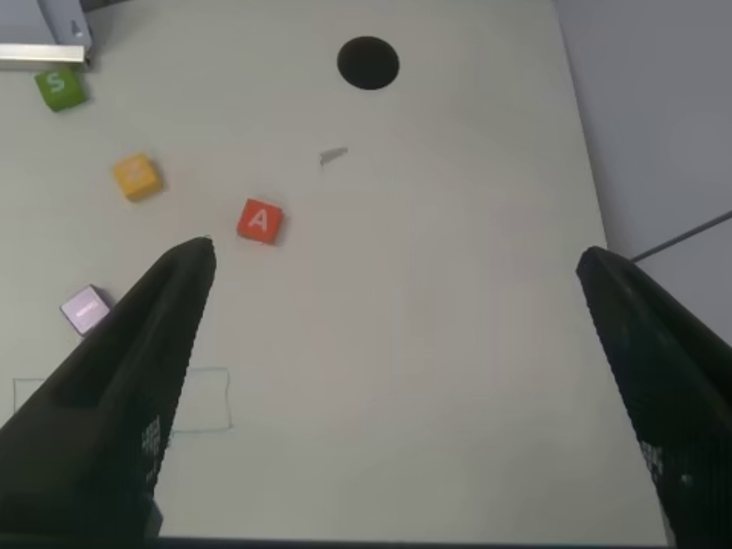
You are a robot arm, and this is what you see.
I want to know how far the surface at (319, 160) is from the surface at (601, 450). Round it. approximately 13 in
I want to know how far the surface at (302, 221) is from the surface at (510, 153). Round it. approximately 8 in
I want to know how far the surface at (80, 183) is from the surface at (191, 450). Round it. approximately 9 in
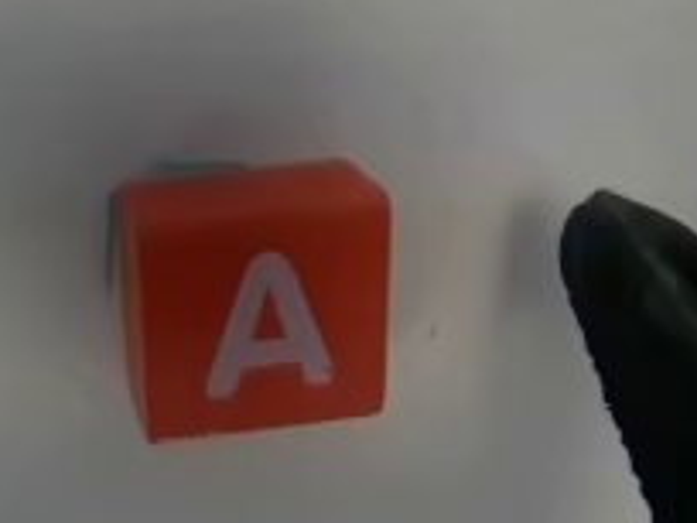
I want to know how far the surface at (73, 517) is from the surface at (281, 179). Round it. approximately 2 in
I want to know how far the surface at (671, 439) is from the surface at (462, 244). Round it. approximately 2 in
I want to know how far the surface at (483, 511) is from the surface at (503, 18). Round it. approximately 3 in
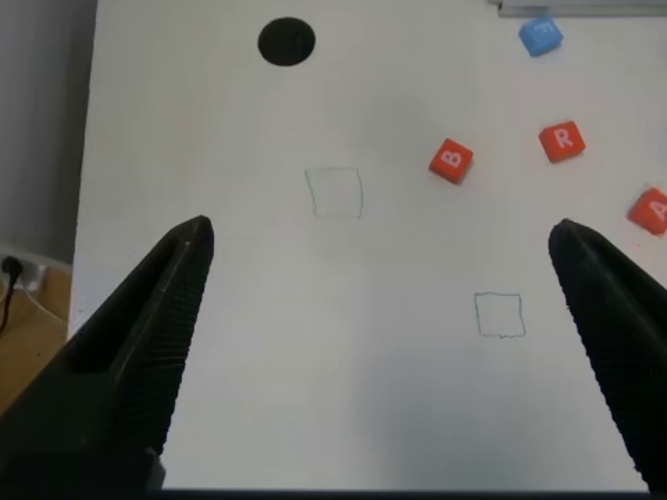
I want to know how far the surface at (66, 60) is from the surface at (122, 54). Round it. approximately 3 in
I want to know how far the surface at (412, 159) is from the surface at (489, 156). Round it. approximately 3 in
I want to know how far the surface at (541, 50) is from the surface at (289, 99). Round it. approximately 10 in
